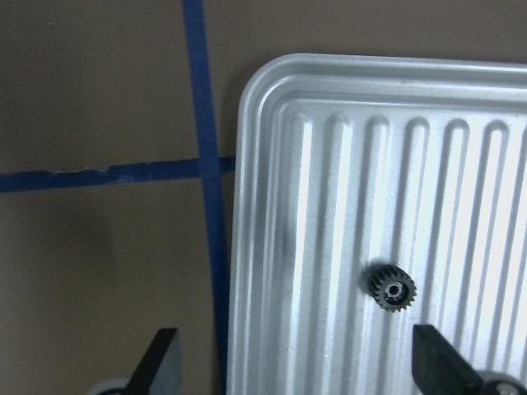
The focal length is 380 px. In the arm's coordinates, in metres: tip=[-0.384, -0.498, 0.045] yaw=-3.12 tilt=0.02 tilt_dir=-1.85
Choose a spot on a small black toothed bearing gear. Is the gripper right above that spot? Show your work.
Small black toothed bearing gear: pixel (392, 288)
Spot straight below the gripper: (286, 296)
Error right in the image ≈ 0.054 m
Error up in the image ≈ 0.006 m
Image right, in the arm's axes = (cos(yaw), sin(yaw)) = (cos(-3.12), sin(-3.12)) = (-1.000, -0.022)
Image up, in the arm's axes = (-sin(yaw), cos(yaw)) = (0.022, -1.000)
Move = error right · image right + error up · image up = 0.054 · (-1.000, -0.022) + 0.006 · (0.022, -1.000) = (-0.054, -0.007) m
Goal = tip + move = (-0.384, -0.498) + (-0.054, -0.007) = (-0.438, -0.505) m
Distance to move = √((-0.054)² + (-0.007)²) = 0.054 m
Lined up (within 0.02 m)? 0.054 ≥ 0.02, so no
